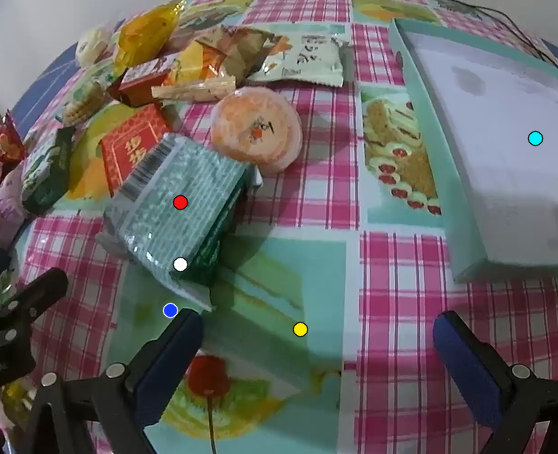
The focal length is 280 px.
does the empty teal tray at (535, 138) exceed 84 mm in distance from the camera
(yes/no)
Yes
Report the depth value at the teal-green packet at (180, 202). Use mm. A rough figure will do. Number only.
110
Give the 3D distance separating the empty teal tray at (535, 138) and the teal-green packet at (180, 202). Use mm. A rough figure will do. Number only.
247
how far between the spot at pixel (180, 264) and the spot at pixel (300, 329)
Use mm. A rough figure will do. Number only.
54
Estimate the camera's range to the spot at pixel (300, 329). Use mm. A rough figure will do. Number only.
108
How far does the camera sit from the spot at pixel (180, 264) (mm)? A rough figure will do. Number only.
102
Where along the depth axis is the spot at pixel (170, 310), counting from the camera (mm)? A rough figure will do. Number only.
118
